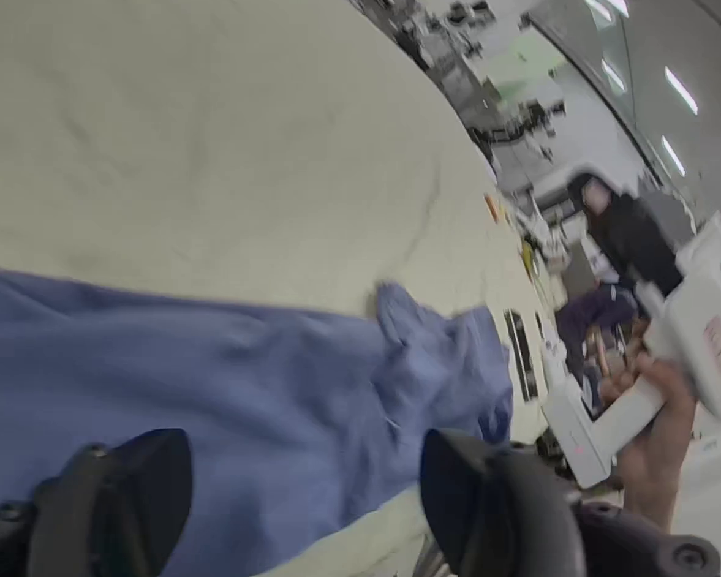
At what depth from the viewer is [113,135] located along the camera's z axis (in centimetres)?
14.2

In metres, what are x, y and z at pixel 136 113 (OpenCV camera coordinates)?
(-0.128, -0.104, 0.157)

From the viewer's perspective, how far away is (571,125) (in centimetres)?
399.1

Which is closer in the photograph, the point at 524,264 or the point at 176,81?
the point at 176,81

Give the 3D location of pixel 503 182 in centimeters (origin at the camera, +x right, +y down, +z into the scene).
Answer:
(215.3, -153.4, 474.7)

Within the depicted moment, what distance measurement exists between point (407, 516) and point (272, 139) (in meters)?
0.306

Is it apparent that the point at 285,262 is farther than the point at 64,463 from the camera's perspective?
Yes

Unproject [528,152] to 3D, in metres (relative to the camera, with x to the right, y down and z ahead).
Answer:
(2.460, -1.895, 4.416)

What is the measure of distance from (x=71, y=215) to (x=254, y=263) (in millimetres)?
105

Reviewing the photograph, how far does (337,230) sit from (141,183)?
0.154 metres

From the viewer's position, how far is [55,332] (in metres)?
0.095

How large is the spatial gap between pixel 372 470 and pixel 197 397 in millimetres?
118

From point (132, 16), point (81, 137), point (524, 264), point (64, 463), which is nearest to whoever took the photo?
point (64, 463)

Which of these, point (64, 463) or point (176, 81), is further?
point (176, 81)

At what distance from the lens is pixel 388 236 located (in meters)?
0.334

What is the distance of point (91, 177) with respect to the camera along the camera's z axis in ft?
0.415

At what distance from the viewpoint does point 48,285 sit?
9.9cm

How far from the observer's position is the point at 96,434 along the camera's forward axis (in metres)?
0.099

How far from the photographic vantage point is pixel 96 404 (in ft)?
0.338

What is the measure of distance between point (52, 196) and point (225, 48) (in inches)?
8.76

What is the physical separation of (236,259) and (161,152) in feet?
0.254

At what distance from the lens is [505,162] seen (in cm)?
467.3

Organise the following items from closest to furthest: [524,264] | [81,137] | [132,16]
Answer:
[81,137] < [132,16] < [524,264]
